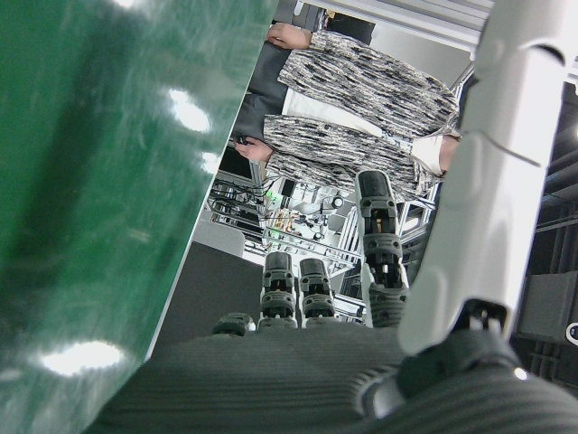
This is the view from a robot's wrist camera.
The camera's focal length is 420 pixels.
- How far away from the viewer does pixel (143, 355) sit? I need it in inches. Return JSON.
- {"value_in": 9.5}
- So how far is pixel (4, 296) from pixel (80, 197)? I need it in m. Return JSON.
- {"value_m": 0.035}
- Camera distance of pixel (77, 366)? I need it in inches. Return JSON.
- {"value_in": 6.5}
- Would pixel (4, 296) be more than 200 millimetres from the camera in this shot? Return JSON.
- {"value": false}
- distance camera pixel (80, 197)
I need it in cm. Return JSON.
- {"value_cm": 13.1}
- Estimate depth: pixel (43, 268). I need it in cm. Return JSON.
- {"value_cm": 12.5}
